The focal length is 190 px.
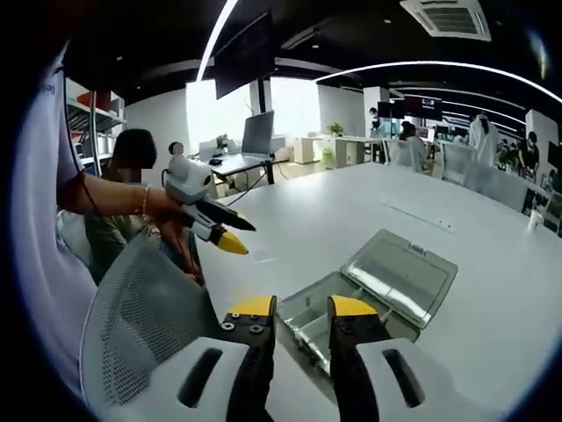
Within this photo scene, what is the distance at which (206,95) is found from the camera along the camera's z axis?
3.422m

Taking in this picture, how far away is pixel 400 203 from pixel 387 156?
1710 mm

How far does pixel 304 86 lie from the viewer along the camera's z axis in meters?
4.488

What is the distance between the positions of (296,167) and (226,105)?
2.422 metres

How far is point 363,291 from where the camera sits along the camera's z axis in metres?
0.228

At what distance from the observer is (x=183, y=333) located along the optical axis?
17.6 cm

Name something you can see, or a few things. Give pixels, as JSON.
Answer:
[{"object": "open clear case", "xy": [373, 295]}]

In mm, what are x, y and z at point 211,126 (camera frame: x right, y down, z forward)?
(-2008, -2122, 3755)

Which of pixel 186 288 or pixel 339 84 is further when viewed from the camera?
pixel 339 84

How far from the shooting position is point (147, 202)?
25.1 centimetres

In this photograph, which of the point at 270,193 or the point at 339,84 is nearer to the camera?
the point at 270,193

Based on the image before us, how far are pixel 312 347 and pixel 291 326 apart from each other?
0.131 ft

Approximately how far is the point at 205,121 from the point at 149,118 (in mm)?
1481

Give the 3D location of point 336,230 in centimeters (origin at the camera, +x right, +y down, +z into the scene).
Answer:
(10.7, 4.1, 46.7)

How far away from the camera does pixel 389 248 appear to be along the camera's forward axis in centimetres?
28.3

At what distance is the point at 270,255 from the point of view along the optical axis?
1.304ft

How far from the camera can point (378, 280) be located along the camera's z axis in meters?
0.250

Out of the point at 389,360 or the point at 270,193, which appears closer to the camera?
the point at 389,360
